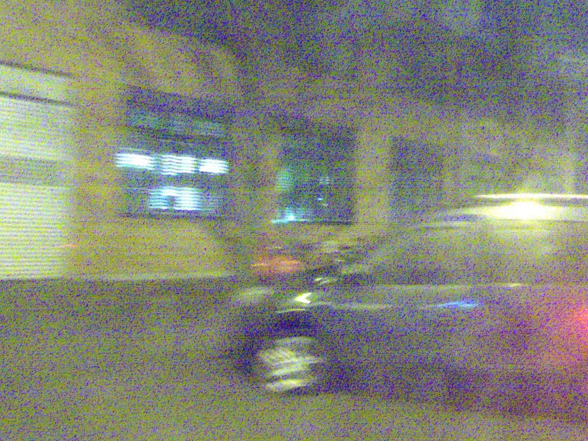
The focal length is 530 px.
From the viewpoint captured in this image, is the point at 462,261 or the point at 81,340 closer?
the point at 462,261

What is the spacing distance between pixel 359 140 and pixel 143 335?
30.5 ft

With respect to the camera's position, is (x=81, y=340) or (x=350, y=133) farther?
(x=350, y=133)

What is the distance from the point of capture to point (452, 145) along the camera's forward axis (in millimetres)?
16411

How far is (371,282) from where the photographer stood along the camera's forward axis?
4.47 meters

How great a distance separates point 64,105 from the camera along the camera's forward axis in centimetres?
1082

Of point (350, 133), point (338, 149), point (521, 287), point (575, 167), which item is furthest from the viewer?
point (575, 167)

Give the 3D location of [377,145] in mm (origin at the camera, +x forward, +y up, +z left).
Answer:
(14749, 2028, -2387)

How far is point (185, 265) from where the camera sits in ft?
38.8

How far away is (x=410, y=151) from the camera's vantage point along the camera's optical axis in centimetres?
1558

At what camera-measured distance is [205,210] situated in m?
12.2

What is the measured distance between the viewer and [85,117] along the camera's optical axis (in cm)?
1085

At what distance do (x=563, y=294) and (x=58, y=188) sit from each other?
9.55 metres

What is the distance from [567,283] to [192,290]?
7050 mm

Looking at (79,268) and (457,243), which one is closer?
(457,243)

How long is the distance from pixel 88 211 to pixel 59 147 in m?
1.24

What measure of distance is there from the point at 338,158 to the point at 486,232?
396 inches

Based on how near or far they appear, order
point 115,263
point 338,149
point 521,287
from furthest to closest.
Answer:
1. point 338,149
2. point 115,263
3. point 521,287

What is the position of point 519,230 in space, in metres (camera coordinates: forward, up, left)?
(4.11, -0.07, -1.84)

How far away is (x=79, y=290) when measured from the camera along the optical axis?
9391 mm

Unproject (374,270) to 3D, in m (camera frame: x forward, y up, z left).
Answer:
(4.58, -0.42, -0.71)

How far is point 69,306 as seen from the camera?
8.11m

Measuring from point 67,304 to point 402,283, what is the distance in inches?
225
